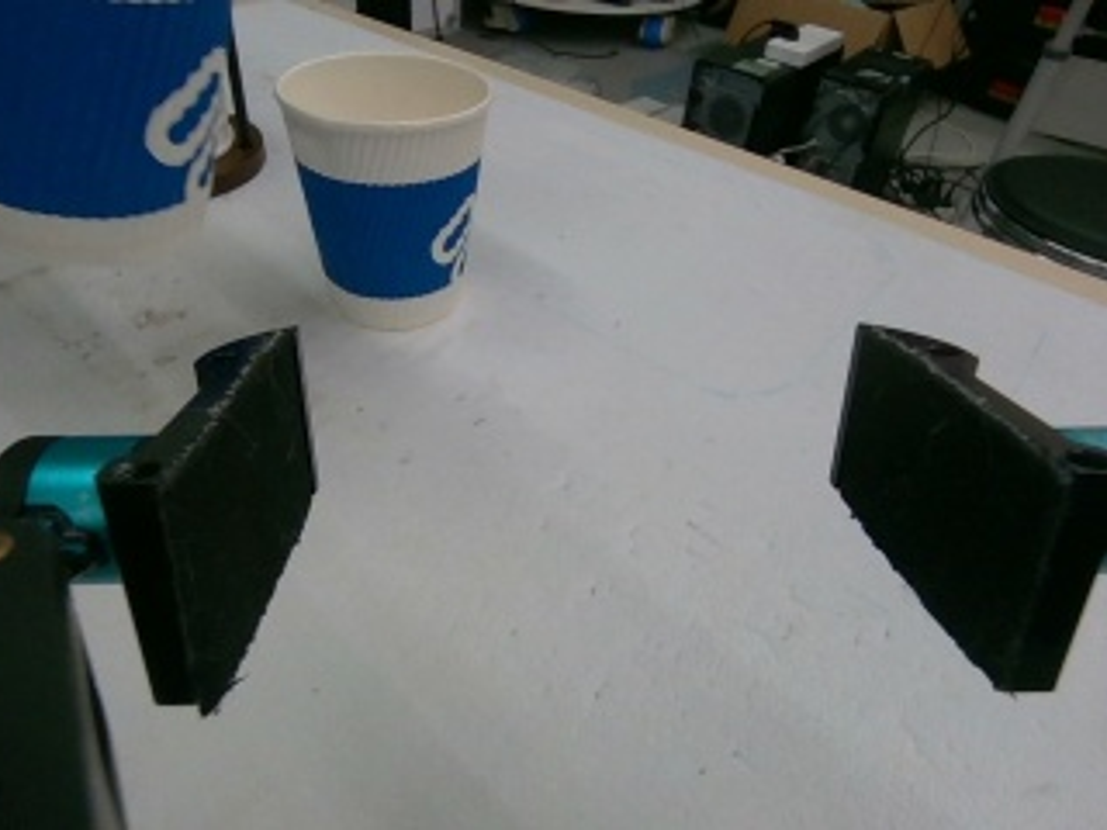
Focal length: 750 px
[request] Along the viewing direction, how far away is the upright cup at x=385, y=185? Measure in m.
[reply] 0.265 meters
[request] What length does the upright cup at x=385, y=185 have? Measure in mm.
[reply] 110 millimeters
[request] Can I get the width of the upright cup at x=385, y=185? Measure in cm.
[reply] 6.4 centimeters
